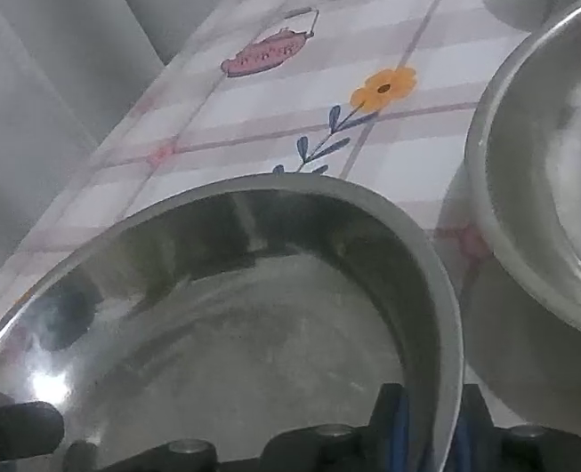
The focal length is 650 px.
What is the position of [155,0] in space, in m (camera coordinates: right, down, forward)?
(-0.330, -0.538, 1.460)

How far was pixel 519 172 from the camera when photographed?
0.204 metres

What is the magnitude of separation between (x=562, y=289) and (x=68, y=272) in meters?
0.167

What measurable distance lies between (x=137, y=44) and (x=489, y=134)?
1328 mm

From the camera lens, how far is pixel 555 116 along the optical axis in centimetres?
22.2

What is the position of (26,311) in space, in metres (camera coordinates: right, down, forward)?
(-0.097, 0.027, 0.228)

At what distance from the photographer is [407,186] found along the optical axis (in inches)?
10.39

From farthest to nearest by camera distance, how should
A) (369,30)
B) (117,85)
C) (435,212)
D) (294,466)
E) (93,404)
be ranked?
(117,85)
(369,30)
(435,212)
(93,404)
(294,466)

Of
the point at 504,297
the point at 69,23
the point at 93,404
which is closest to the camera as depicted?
the point at 504,297

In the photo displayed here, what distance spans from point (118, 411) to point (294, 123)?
18.7cm

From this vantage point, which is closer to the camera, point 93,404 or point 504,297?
point 504,297

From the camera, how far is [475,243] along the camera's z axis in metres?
0.222

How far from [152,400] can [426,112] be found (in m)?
0.173

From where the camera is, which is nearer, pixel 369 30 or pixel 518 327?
pixel 518 327

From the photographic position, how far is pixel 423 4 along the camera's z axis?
37.5 cm

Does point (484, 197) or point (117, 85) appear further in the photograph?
point (117, 85)

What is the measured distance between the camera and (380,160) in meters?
0.285

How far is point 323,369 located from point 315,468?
0.323ft

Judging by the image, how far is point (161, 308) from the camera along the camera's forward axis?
9.04 inches

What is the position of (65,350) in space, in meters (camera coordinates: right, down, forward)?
(-0.083, 0.040, 0.229)

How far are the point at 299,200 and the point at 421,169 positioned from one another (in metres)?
0.087

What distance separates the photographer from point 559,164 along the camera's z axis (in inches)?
8.36

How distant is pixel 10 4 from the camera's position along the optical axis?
1.204 m
